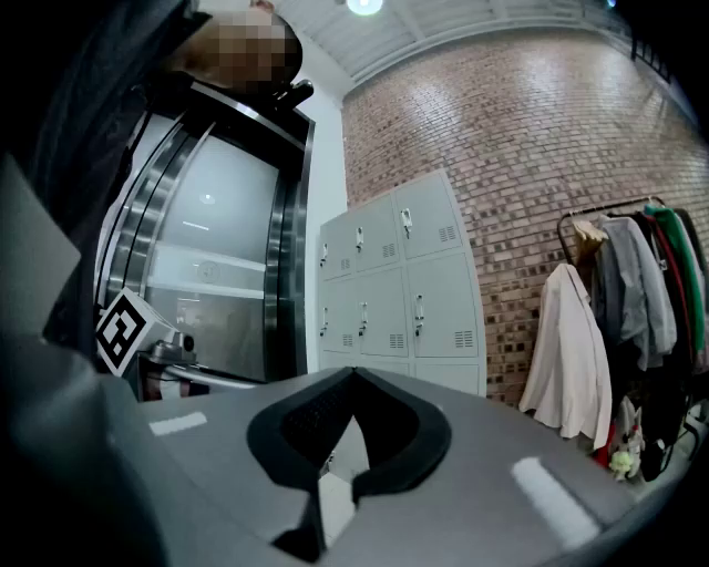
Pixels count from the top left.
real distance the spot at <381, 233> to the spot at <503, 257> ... 77.2 cm
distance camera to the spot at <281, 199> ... 124.8 cm
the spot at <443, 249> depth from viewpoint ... 67.2 cm
